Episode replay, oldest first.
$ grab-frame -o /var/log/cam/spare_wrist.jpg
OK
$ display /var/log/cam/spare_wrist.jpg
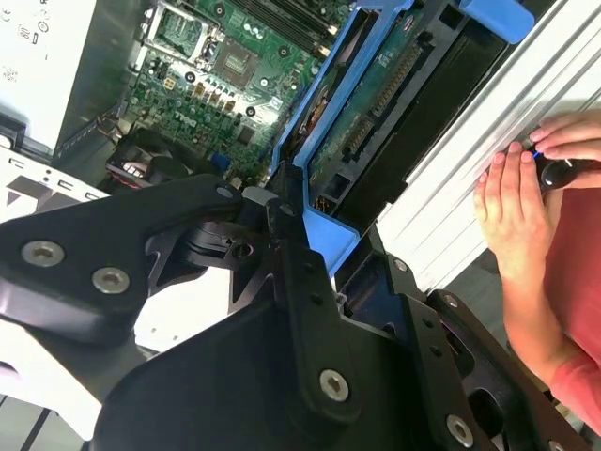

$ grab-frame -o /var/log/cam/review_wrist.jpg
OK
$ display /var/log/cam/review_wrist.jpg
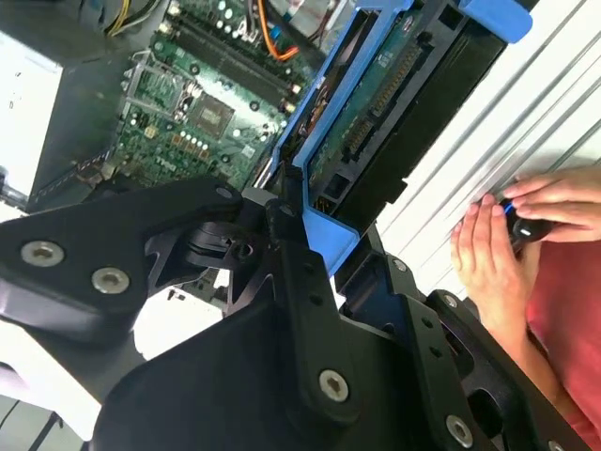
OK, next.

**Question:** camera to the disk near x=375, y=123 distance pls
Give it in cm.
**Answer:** 11.7

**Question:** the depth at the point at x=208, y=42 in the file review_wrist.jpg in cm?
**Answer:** 38.6

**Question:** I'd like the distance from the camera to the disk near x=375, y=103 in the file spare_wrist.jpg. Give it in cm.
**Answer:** 11.8

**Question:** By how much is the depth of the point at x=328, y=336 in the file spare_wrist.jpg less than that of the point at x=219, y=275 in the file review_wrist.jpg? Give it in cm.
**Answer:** 35.5

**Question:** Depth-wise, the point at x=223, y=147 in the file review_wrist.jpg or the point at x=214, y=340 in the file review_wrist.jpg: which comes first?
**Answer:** point at x=214, y=340 in the file review_wrist.jpg

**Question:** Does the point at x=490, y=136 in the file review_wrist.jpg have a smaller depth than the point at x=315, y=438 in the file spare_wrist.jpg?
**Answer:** No

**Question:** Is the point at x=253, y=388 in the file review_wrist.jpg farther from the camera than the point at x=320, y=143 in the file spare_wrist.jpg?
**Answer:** No

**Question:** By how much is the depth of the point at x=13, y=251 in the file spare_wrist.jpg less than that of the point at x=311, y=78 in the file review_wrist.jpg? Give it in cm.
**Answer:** 34.2

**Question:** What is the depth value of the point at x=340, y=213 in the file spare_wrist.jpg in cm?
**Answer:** 13.0

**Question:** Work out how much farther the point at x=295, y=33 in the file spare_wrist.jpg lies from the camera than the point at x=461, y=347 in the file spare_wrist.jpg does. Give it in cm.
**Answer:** 27.4

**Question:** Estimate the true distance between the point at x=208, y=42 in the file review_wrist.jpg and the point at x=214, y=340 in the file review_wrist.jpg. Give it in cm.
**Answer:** 38.9

